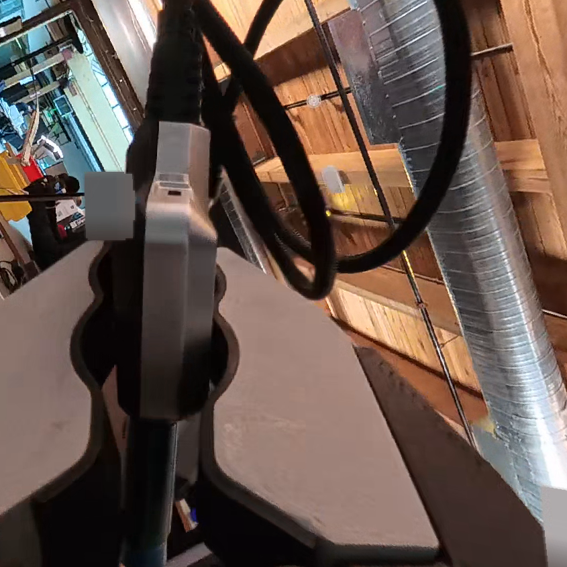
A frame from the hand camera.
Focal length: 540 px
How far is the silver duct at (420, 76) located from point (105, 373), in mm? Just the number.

2813

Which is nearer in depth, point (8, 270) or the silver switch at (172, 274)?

silver switch at (172, 274)

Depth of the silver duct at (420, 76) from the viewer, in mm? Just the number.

2678

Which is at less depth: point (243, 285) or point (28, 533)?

point (28, 533)

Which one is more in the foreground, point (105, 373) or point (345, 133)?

point (105, 373)

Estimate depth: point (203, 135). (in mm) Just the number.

119

